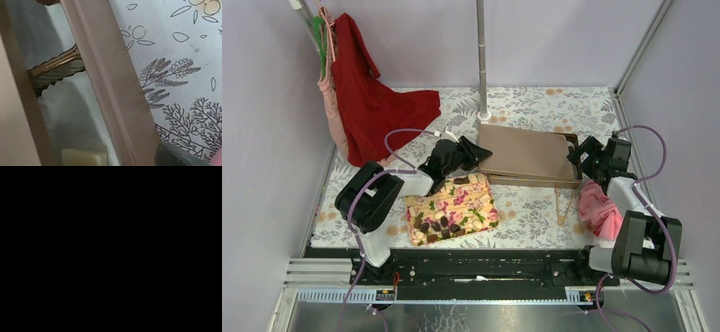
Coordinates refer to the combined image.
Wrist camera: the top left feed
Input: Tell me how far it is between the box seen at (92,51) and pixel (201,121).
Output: Just about 7.5 cm.
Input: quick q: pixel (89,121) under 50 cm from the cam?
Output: Yes.
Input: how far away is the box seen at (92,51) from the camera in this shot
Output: Roughly 17.2 cm from the viewpoint.
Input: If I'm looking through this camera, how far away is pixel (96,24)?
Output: About 18.7 cm from the camera.
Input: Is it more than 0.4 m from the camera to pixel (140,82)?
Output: No.
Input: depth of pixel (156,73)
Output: Looks like 20.6 cm.
